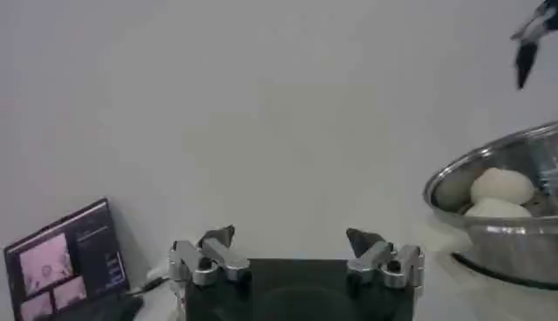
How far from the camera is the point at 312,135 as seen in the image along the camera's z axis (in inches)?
27.86

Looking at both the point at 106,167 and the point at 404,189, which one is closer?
the point at 404,189

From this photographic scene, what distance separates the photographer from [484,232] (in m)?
0.297

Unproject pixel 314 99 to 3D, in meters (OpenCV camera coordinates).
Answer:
(0.084, -0.156, 0.698)

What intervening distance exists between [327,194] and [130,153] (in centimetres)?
55.6

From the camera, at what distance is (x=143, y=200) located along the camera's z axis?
81.5 cm

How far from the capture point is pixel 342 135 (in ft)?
2.278

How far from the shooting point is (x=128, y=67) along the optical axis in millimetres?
782

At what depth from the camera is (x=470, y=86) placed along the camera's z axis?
2.046 ft

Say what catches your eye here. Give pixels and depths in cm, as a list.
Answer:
- laptop screen (65,262): 82.4 cm
- steamer (514,248): 27.5 cm

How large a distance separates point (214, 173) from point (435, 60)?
0.590m

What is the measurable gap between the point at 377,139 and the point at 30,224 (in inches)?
41.42

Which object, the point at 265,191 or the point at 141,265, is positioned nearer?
the point at 265,191

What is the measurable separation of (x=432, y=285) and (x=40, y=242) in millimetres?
1059

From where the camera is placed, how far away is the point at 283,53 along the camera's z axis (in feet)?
2.295

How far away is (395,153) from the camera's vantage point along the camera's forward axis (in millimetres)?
676

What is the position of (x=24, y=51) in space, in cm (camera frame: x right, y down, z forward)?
(-74.1, -32.7, 83.2)

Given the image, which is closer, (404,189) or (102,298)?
(404,189)
